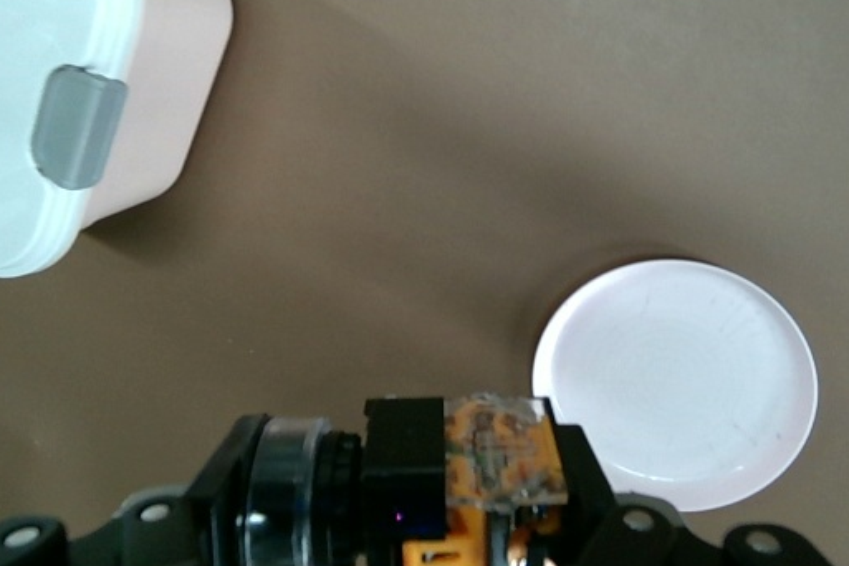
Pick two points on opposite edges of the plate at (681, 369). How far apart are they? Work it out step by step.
True size ≈ 18.4 cm
Opposite edges: (599, 276), (768, 484)
Size in pixels = √((768 − 599)² + (484 − 276)²) = 268 px
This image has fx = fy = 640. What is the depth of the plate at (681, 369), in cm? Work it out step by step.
Distance = focal length × true size / size in pixels = 640 × 18.4 / 268 = 43.9 cm
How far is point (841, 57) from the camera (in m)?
0.387
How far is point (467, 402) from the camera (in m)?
0.150
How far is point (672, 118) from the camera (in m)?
0.416
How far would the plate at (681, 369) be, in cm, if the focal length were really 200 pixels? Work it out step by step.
Distance = focal length × true size / size in pixels = 200 × 18.4 / 268 = 13.7 cm
